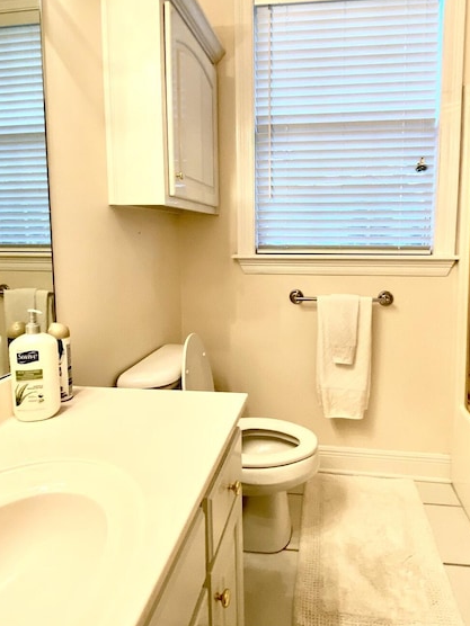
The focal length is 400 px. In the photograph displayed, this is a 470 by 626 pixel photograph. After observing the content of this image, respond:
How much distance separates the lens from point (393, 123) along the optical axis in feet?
5.58

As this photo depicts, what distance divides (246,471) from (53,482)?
0.82m

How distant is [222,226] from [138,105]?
2.55 ft

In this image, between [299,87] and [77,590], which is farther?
[299,87]

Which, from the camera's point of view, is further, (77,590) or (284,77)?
(284,77)

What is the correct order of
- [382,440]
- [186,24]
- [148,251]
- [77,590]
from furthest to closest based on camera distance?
[382,440] → [148,251] → [186,24] → [77,590]

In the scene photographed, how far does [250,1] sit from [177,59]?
30.9 inches

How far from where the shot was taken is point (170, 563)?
1.87ft

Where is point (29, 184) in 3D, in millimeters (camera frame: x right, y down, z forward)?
(-506, -330, 1031)

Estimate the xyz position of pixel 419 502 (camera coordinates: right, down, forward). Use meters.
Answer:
(0.84, 0.84, 1.81)

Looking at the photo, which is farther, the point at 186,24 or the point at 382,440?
the point at 382,440

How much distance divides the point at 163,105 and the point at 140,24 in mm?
251

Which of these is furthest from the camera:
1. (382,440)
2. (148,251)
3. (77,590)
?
(382,440)

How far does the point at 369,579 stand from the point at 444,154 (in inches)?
67.5

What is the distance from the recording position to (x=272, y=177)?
1.88 meters

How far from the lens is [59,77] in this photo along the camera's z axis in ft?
3.59

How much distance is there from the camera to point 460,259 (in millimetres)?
1716

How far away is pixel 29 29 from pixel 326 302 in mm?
1427

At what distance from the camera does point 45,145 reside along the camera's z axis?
42.0 inches

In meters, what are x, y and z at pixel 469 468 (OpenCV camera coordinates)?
(1.02, 0.66, 1.70)

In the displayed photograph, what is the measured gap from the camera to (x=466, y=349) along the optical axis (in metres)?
1.75

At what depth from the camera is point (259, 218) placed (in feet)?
6.34

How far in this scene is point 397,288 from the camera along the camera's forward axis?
1.82 metres
